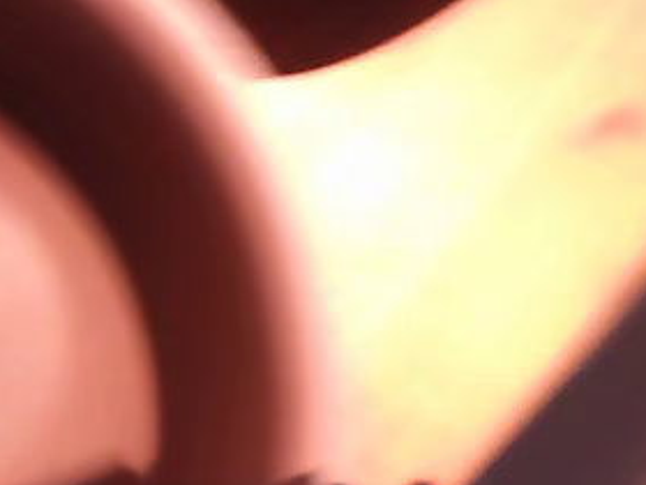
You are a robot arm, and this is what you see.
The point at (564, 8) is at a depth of 0.298 m.
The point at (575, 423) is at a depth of 0.297 m.
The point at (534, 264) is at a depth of 0.294 m.
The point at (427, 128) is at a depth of 0.287 m.
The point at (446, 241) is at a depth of 0.288 m.
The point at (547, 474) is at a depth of 0.295 m.
